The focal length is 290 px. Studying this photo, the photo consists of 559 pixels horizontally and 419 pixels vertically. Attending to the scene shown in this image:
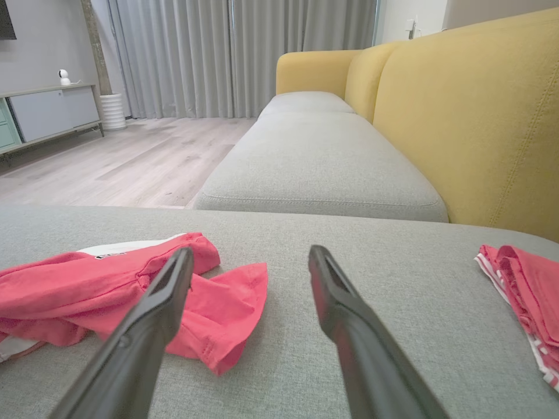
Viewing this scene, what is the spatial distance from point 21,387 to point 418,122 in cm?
101.9

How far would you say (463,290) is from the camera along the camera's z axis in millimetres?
304

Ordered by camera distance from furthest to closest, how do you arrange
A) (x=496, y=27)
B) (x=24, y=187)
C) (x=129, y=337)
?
(x=24, y=187) > (x=496, y=27) > (x=129, y=337)

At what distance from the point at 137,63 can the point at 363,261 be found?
418.5cm

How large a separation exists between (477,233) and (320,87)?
2.497 metres

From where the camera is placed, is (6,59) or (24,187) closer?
(24,187)

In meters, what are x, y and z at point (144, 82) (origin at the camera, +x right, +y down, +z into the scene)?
(-1.750, -1.651, 3.647)

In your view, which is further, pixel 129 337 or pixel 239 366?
pixel 239 366

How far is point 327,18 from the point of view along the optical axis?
3.265 m

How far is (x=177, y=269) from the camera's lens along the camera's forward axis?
0.293 feet

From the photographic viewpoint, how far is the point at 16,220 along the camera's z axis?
0.431 meters

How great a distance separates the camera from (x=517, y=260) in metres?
0.294

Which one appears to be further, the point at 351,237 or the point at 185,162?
the point at 185,162

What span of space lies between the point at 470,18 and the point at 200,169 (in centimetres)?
154.6

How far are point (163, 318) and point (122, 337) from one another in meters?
0.013

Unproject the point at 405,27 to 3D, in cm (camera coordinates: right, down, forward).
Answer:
(87.5, -127.1, 217.7)

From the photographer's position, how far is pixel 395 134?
112.5 centimetres

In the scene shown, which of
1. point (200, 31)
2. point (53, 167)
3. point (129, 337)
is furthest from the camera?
point (200, 31)

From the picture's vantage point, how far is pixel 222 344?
191 millimetres

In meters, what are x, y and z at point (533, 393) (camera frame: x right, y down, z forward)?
(0.184, 0.133, 0.207)

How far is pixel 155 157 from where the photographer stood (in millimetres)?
2101

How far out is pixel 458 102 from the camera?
0.689m

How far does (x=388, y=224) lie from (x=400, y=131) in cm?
72.1
